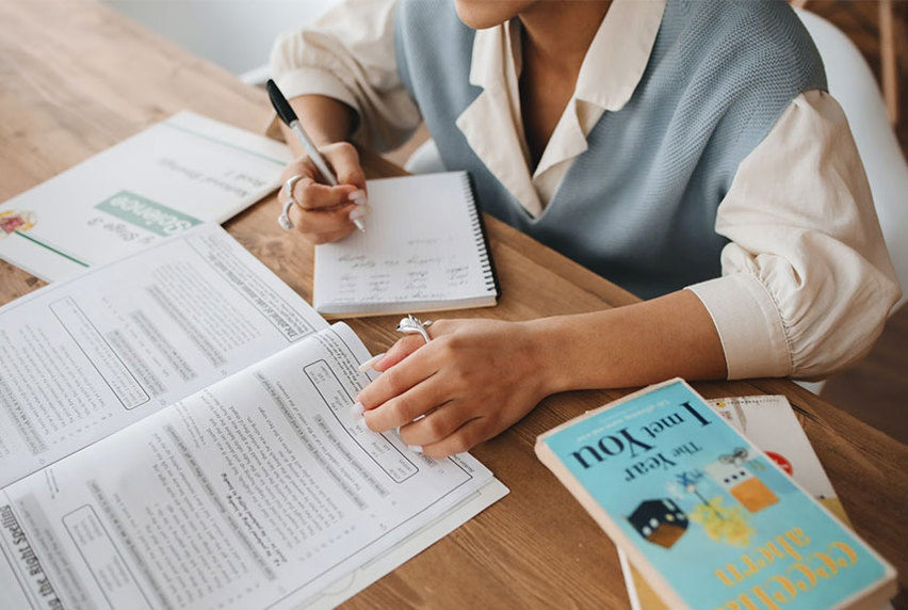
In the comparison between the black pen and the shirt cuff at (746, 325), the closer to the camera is the shirt cuff.
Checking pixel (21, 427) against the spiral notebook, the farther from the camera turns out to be the spiral notebook.
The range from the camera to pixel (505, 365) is eighty centimetres.
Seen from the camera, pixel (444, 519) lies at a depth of seventy-five centimetres.
